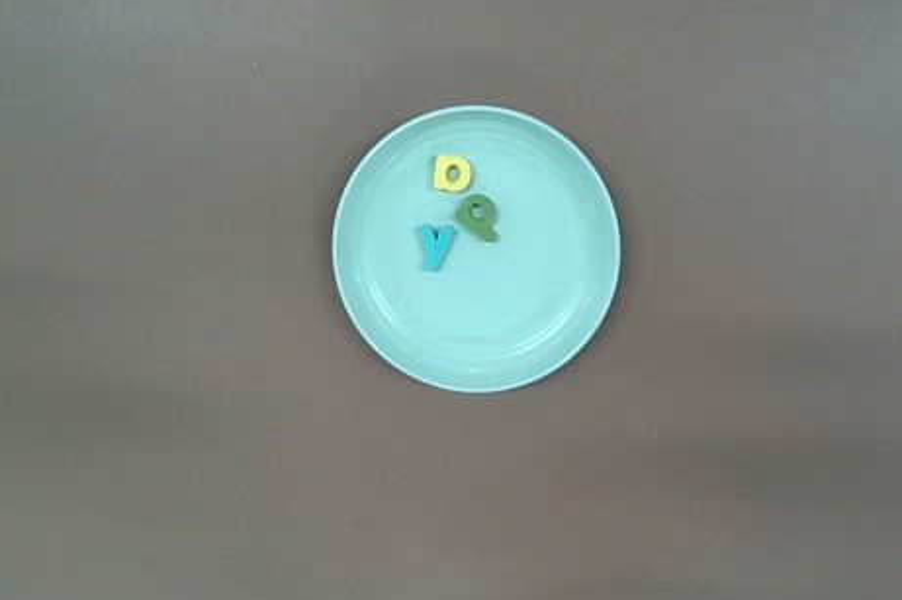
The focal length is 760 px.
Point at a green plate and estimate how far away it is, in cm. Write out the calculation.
Position in the image: (505, 331)
Edge pixels: (331, 249), (621, 249)
Apparent size = 621 - 331 = 290 px
Physical size ≈ 20.0 cm
Distance = focal length · physical size / apparent size = 760 · 20.0 / 290 = 52.4 cm
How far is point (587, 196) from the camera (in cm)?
52.0
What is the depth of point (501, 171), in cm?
52.5
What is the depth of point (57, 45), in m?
0.513
